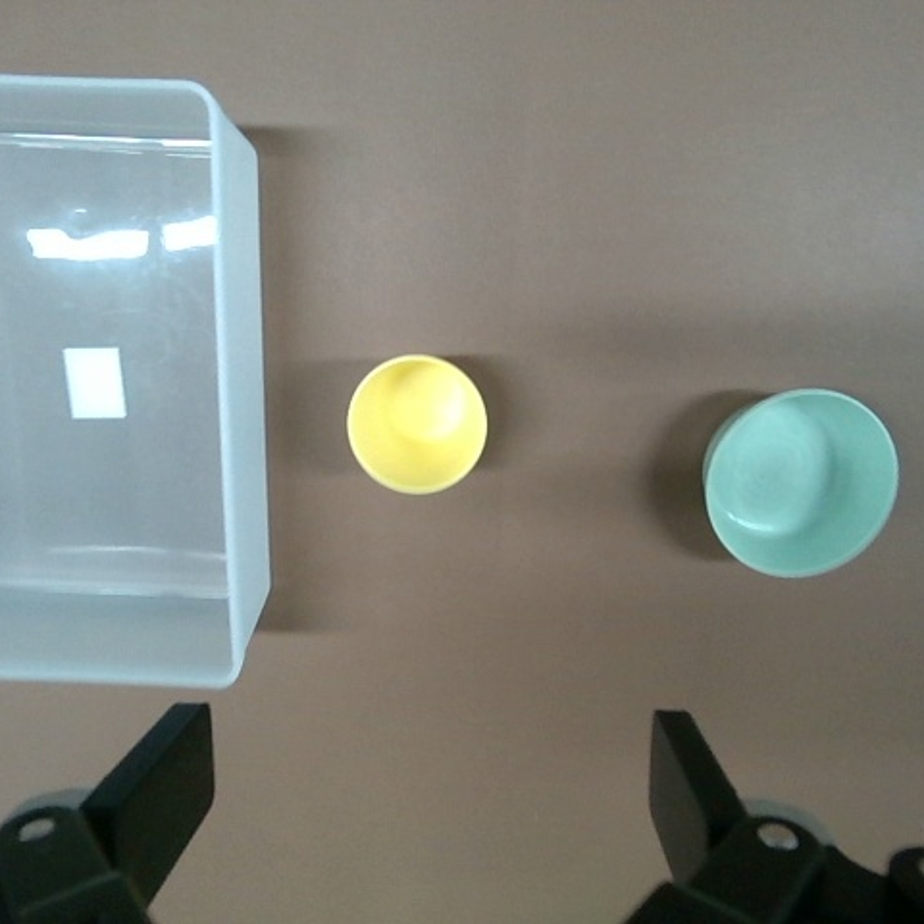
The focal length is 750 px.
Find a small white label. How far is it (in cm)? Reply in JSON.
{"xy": [95, 370], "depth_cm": 48.6}
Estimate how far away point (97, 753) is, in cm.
55.5
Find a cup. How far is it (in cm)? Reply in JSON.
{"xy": [801, 470], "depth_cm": 50.6}
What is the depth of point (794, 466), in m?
0.51
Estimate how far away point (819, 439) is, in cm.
50.0
